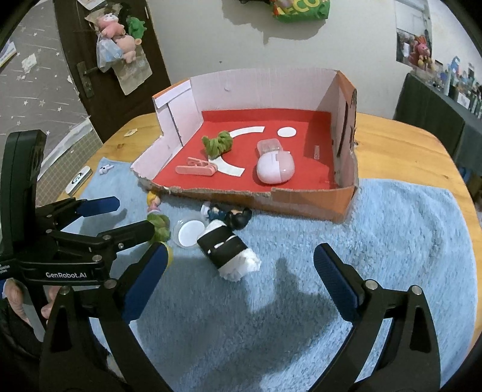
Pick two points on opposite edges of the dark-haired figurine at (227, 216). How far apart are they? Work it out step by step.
Real size ~ 5.4 cm
Edge pixels: (200, 212), (249, 220)
Size in the image = sqrt((249 - 200)**2 + (220 - 212)**2) = 50 px
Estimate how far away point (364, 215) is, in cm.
16.9
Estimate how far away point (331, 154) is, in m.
0.240
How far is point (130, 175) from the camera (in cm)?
30.7
